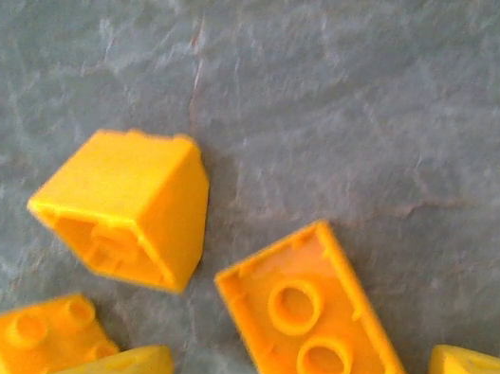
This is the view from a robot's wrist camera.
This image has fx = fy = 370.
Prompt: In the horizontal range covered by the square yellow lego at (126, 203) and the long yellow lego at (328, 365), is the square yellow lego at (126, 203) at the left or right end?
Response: left

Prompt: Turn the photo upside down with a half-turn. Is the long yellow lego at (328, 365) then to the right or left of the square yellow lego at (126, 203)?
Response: left

